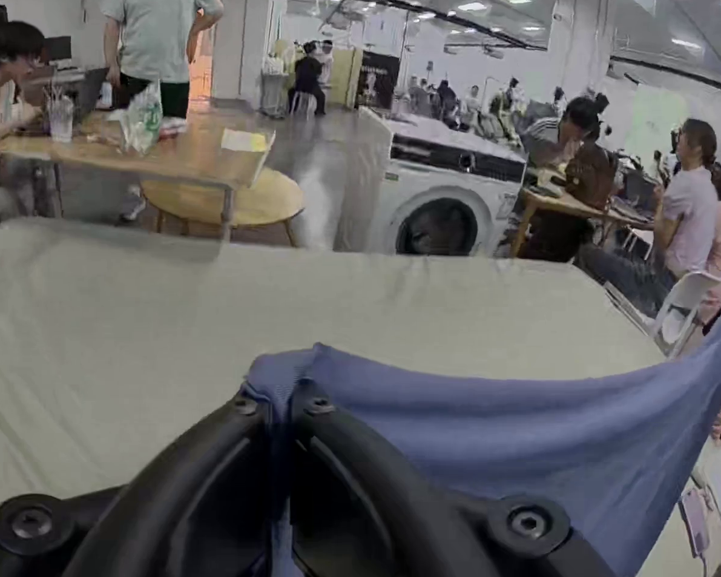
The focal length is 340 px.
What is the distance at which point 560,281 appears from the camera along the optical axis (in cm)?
109.1

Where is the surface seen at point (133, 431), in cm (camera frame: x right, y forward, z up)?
(-29.4, 38.3, -21.3)

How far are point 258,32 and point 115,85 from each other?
173.28 inches

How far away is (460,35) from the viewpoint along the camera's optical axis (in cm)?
630.4

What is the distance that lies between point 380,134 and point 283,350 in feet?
2.862

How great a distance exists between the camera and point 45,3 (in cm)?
206.1

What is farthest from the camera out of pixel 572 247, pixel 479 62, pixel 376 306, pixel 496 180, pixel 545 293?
pixel 479 62

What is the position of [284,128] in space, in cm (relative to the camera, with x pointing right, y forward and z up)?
(-104.7, 458.4, 233.7)

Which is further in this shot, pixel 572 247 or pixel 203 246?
pixel 572 247

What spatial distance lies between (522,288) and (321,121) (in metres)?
5.311

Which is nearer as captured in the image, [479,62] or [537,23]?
[537,23]

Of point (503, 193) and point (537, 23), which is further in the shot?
point (537, 23)

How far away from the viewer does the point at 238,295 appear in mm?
682

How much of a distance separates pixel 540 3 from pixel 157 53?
7.575m

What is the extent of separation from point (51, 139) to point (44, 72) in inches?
14.99

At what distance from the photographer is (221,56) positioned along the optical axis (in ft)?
14.387

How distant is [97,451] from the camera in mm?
336

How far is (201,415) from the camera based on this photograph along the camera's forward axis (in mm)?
447

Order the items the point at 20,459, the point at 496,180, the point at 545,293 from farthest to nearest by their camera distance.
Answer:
1. the point at 496,180
2. the point at 545,293
3. the point at 20,459

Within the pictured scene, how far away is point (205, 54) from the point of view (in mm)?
4386

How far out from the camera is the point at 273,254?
847 mm

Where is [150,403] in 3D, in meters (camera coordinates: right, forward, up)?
(-0.294, 0.428, -0.183)

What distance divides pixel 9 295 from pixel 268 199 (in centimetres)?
115.9
